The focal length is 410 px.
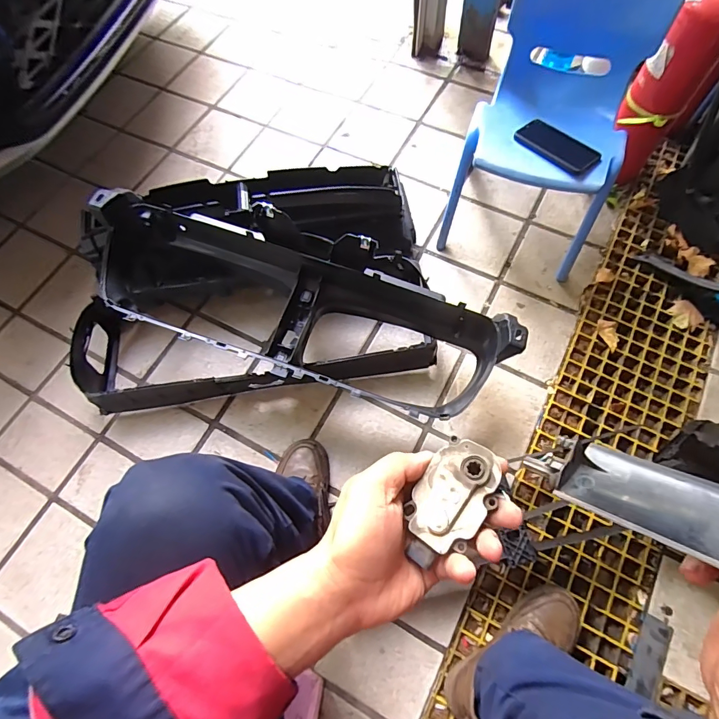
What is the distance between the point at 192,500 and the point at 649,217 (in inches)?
51.52

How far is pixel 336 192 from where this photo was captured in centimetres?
92.9

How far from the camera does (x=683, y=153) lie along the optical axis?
1.188 m

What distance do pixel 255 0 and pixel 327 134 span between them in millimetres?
797

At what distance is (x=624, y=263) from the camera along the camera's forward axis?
41.47 inches

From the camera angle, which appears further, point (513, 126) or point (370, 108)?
point (370, 108)

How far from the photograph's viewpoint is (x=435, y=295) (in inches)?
31.77

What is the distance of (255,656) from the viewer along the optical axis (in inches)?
10.00

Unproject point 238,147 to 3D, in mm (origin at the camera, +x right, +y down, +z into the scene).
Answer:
(-370, -649, 1282)

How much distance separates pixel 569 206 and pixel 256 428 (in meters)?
1.021

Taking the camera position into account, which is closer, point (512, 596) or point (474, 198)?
point (512, 596)

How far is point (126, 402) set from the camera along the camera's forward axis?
89.8 centimetres

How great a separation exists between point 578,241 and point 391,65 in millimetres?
939

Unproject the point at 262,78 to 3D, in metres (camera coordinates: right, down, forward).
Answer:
(-0.321, -0.928, 1.379)

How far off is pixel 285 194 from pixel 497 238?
575 millimetres

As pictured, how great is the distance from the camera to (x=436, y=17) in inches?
52.54

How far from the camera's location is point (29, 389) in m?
1.039

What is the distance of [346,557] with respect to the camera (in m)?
0.268

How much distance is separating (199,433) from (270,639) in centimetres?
74.4

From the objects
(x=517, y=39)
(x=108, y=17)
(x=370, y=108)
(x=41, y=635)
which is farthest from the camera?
(x=370, y=108)

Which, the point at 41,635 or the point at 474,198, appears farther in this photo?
the point at 474,198

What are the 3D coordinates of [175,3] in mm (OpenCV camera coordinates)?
(-652, -1263, 1495)

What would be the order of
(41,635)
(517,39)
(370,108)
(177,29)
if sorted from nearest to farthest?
(41,635)
(517,39)
(370,108)
(177,29)
